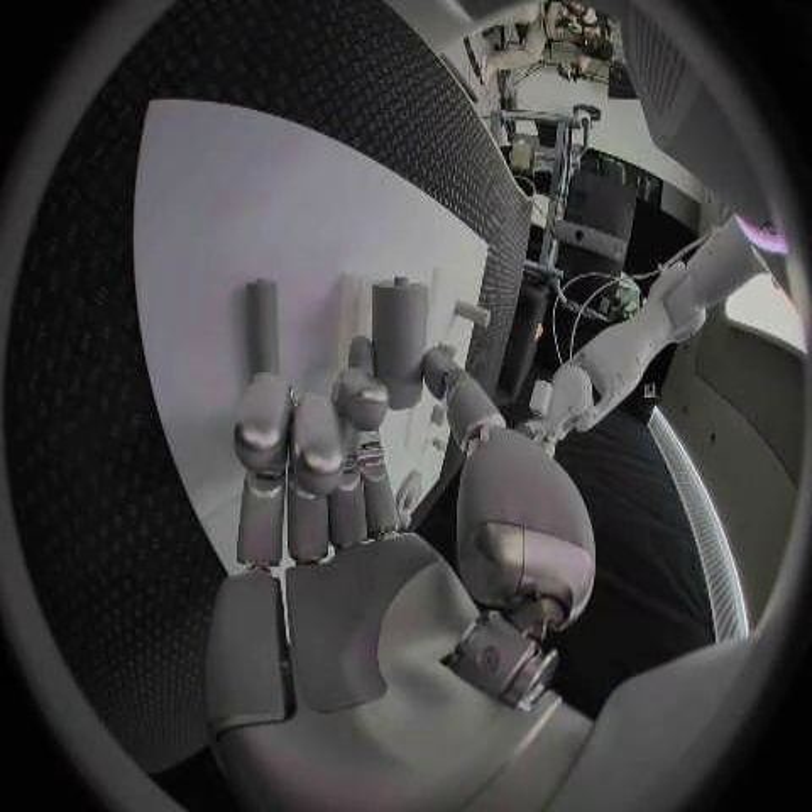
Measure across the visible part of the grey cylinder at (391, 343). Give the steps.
Real size ≈ 3.2 cm
Endpoints: (373, 343), (425, 343)
Apparent size = 425 - 373 = 52 px
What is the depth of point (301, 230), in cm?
10.0
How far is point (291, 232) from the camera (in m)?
0.096
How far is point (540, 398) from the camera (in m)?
0.354
